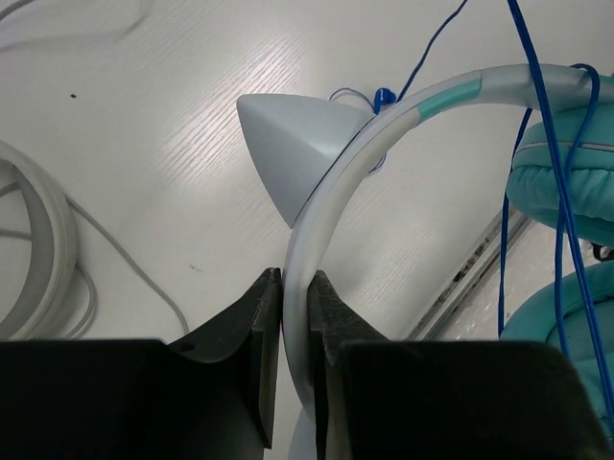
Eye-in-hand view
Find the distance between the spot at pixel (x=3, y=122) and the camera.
Around 12.5 in
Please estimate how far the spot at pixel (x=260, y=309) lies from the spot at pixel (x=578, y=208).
Around 4.4 in
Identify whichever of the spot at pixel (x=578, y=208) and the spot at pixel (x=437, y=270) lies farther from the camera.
The spot at pixel (x=437, y=270)
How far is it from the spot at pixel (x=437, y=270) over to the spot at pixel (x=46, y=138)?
Around 15.0 in
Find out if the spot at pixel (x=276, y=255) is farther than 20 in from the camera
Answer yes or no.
No
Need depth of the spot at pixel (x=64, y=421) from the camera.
Around 1.2 in
